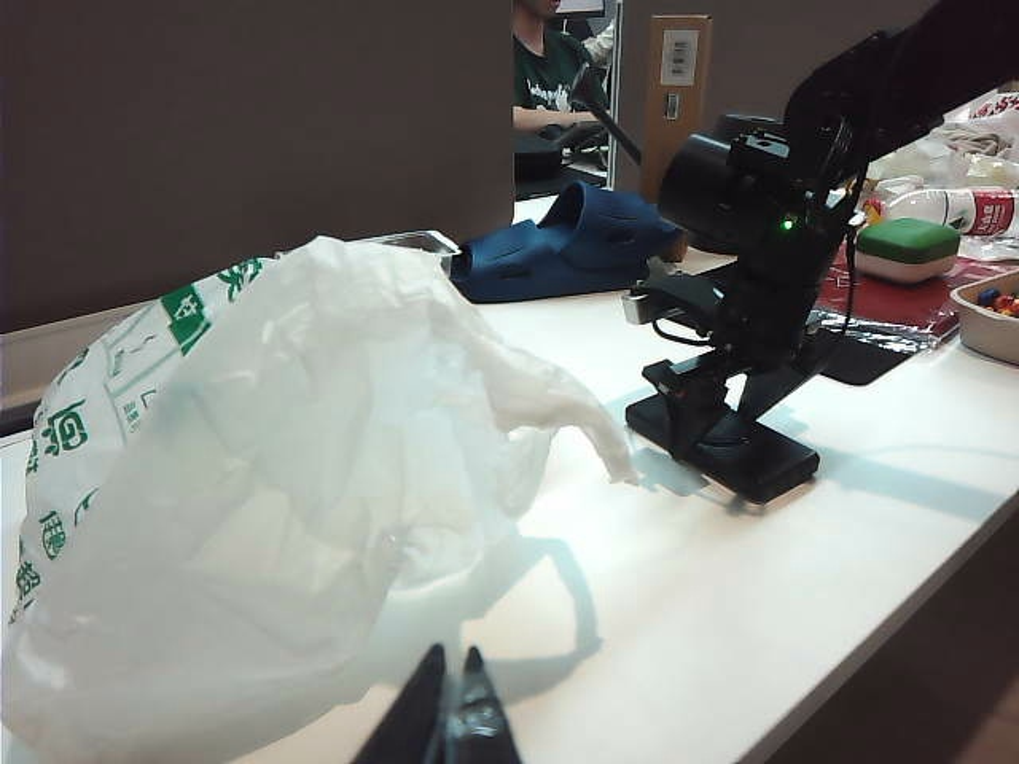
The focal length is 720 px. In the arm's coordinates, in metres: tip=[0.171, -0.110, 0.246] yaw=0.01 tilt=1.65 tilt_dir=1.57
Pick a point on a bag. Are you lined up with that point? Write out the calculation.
Bag: at (273, 510)
Going straight down, the gripper lands: below the image
Gap right in the image ≈ -0.110 m
Gap up in the image ≈ 0.193 m
Image right, in the arm's axes = (cos(yaw), sin(yaw)) = (cos(0.01), sin(0.01)) = (1.000, 0.010)
Image up, in the arm's axes = (-sin(yaw), cos(yaw)) = (-0.010, 1.000)
Move = gap right × image right + gap up × image up = -0.110 × (1.000, 0.010) + 0.193 × (-0.010, 1.000) = (-0.112, 0.192) m
Goal = tip + move = (0.171, -0.110) + (-0.112, 0.192) = (0.059, 0.082) m
Length of the move = √((-0.112)² + 0.192²) = 0.222 m
Lined up (within 0.02 m)? 0.222 ≥ 0.02, so no
